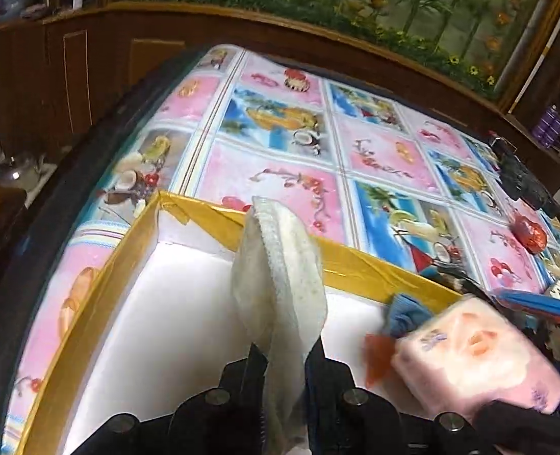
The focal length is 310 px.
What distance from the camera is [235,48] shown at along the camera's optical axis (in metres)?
0.47

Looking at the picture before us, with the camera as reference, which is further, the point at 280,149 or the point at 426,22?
the point at 426,22

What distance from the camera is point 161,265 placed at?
18.6cm

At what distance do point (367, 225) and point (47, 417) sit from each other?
0.887ft

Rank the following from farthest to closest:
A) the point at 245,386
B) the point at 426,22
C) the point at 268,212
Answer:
the point at 426,22 > the point at 268,212 > the point at 245,386

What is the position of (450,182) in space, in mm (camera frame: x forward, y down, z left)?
(386, -66, -233)

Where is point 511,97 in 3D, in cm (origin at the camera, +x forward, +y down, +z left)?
(108.4, -64.1, -106.6)

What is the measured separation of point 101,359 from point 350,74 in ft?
4.03

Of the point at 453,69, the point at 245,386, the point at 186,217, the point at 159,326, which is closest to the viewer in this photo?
the point at 245,386

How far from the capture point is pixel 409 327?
182mm

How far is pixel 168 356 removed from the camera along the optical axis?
15.0cm

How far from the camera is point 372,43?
104.4 centimetres

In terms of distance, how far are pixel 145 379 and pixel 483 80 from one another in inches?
61.80

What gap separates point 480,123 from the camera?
1199 millimetres

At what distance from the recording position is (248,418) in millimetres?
70

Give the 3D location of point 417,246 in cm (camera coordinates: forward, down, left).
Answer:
(27.5, 1.6, -12.9)

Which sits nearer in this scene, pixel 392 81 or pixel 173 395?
pixel 173 395

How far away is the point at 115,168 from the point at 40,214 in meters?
0.07

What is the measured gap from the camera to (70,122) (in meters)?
1.10

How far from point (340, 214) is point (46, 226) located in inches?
9.46

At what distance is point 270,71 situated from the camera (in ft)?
1.53

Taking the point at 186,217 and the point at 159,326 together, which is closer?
the point at 159,326

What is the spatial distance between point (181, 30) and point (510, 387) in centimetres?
127.0
